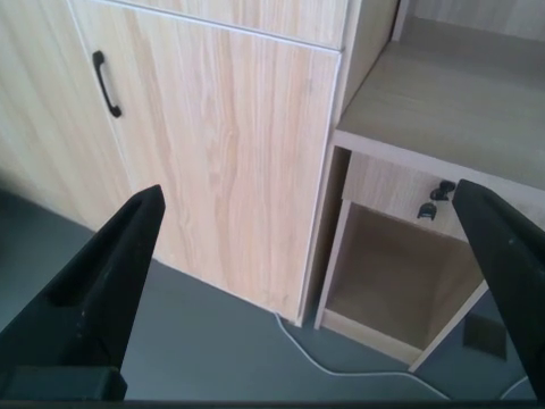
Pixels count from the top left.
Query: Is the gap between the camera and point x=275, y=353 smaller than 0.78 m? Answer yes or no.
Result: No.
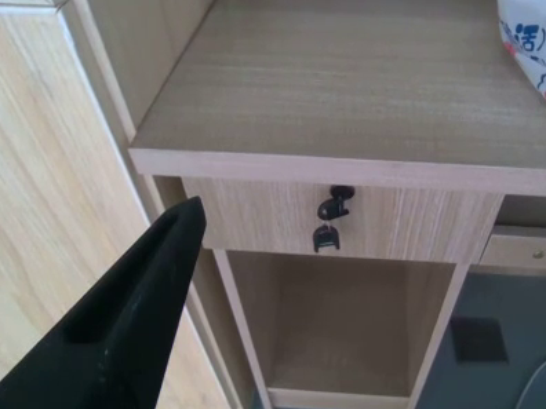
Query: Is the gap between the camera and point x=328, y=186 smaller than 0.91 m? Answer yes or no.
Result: Yes.
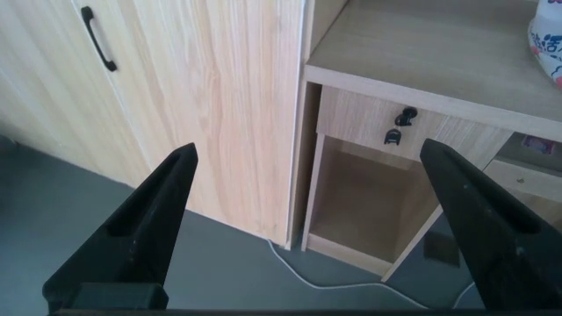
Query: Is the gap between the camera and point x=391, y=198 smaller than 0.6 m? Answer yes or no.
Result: No.
